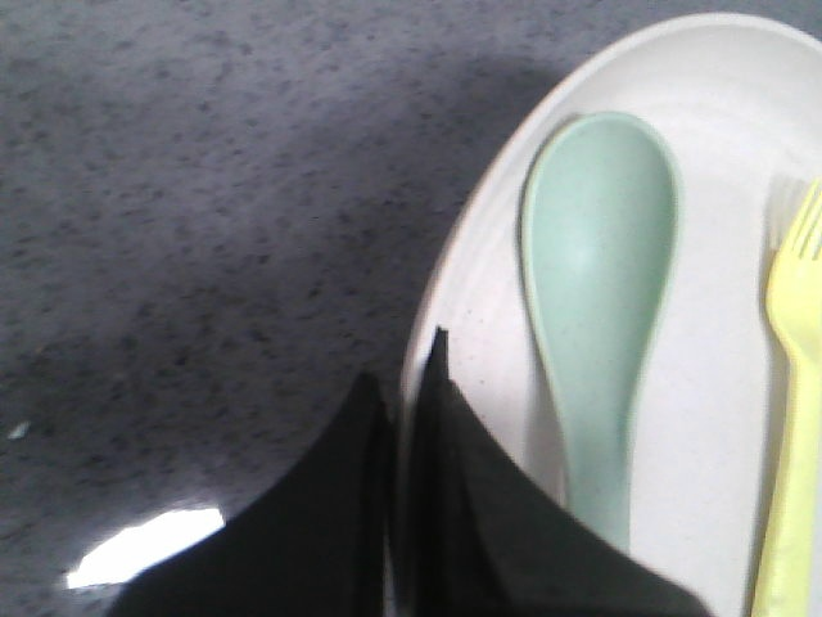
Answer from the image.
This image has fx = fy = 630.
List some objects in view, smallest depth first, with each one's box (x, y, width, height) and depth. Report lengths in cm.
- green plastic spoon: [521, 112, 157, 437]; 17.8 cm
- white plate: [402, 14, 420, 603]; 18.9 cm

